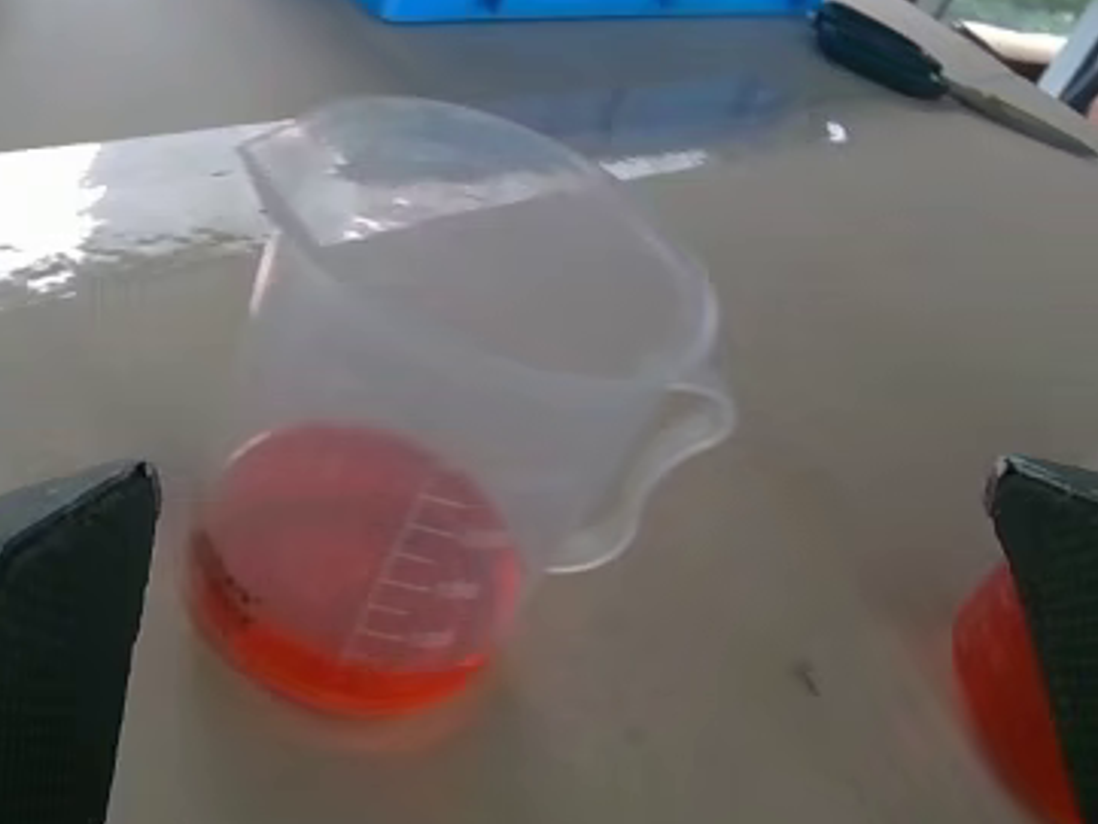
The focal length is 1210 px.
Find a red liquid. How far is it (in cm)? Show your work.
Pixel: (375, 579)
Opposite edges: (210, 499), (493, 641)
Span in the image = sqrt((493 - 210)^2 + (641 - 499)^2) = 317 px
Physical span ≈ 5.4 cm
Distance from the camera = focal length * physical span / span in the image = 1210 * 5.4 / 317 = 20.6 cm
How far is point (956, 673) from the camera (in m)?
0.286
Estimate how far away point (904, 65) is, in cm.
63.6
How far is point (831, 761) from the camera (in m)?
0.246
